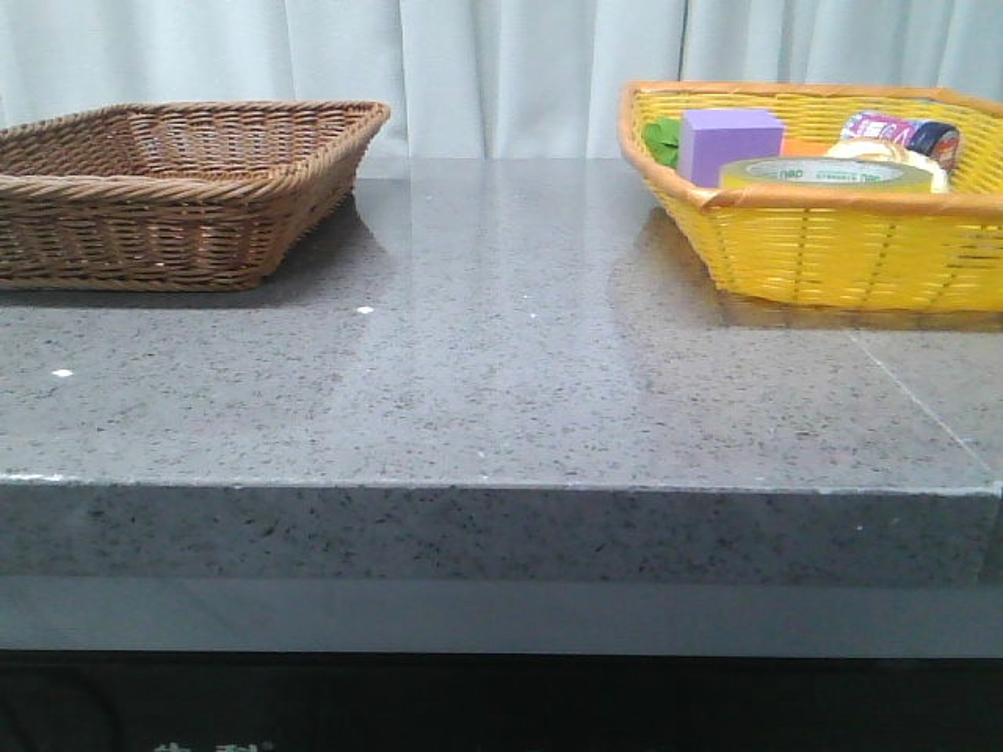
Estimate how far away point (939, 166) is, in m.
0.586
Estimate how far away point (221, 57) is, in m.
0.818
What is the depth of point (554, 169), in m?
0.844
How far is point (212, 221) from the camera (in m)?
0.373
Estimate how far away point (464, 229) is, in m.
0.859
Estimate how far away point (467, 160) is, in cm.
83.6
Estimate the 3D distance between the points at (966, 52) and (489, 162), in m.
0.496
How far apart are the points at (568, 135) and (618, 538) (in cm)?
66.1
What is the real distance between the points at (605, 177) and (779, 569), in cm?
64.2
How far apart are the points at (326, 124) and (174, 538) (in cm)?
49.5
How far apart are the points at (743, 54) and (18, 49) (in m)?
0.757
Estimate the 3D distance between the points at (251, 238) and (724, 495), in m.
0.269
